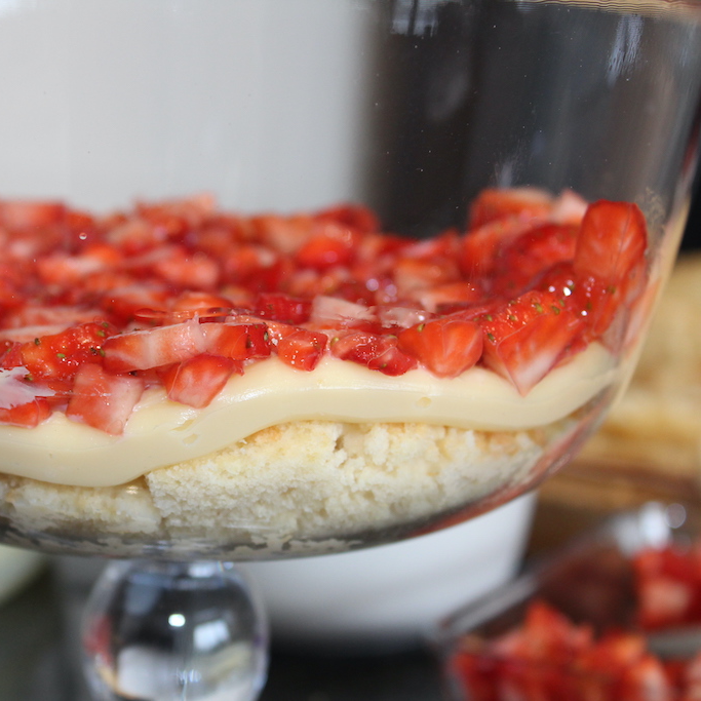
Input: Distance between the sliced strawberry at x=529, y=338 and the layered dessert at x=189, y=358 please
1: 68 mm 2: 123 mm
Output: 1
Input: Edge to edge, how wide is the sliced strawberry at x=529, y=338?
1: 19 mm 2: 33 mm
Output: 1
Input: Depth estimate for the layered dessert, please.
1: 369 mm 2: 250 mm
Output: 2
